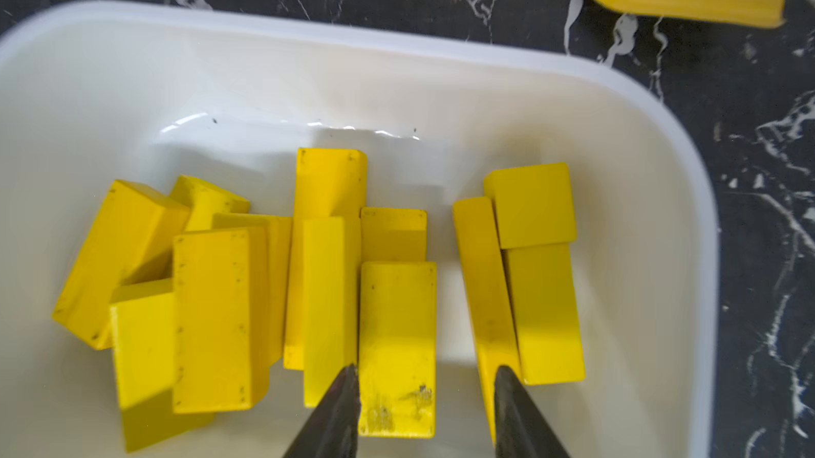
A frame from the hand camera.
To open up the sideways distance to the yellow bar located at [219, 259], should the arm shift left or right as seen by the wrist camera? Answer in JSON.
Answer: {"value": "right"}
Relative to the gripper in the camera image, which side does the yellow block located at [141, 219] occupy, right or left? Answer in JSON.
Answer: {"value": "left"}
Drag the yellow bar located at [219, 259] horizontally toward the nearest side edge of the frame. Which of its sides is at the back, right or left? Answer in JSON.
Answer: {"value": "right"}
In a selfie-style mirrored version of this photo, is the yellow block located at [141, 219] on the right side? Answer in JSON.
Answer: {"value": "yes"}
